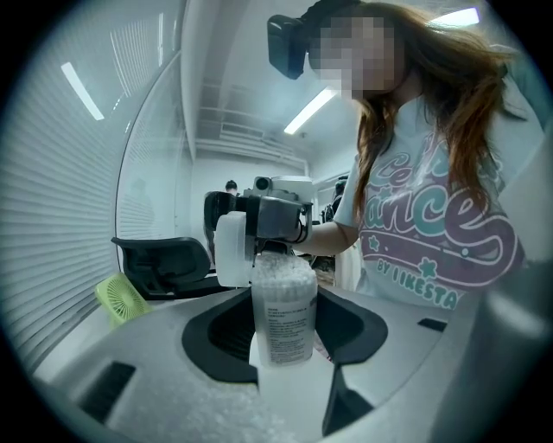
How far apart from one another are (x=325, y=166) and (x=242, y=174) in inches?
79.72

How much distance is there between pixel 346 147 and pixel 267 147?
1756 mm

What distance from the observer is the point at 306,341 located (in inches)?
3.28

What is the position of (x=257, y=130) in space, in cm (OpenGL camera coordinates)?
(-45.3, 188.1, -232.2)

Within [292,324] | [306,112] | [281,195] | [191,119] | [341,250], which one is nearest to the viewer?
[292,324]

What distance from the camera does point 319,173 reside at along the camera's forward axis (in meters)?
3.226

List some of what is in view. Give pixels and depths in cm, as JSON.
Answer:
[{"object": "upright cotton swab container", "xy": [285, 332], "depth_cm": 7.8}]

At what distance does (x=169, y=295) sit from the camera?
0.317 meters

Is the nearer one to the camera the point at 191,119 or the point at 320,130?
the point at 191,119

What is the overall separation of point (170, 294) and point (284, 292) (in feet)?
1.526

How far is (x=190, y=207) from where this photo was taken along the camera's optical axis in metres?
2.251

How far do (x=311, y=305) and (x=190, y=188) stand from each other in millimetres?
2878

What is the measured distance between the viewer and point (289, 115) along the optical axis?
2.258m

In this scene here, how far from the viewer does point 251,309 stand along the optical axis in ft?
0.285

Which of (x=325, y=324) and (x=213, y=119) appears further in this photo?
(x=213, y=119)

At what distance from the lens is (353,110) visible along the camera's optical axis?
6.044ft

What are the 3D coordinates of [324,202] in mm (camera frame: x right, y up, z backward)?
(1166, 530, -3258)

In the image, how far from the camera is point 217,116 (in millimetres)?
2058
